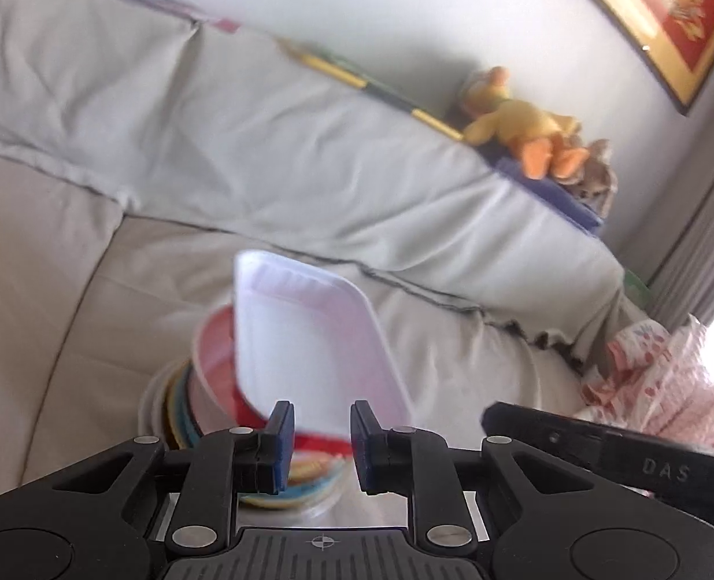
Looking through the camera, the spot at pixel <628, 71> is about 89.9 cm away.
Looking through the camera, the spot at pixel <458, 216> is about 77.0 cm away.
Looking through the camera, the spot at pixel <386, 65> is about 82.2 cm away.
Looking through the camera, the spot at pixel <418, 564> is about 5.4 cm away.
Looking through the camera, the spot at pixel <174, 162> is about 60.6 cm away.
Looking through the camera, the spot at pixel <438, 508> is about 6.7 cm away.
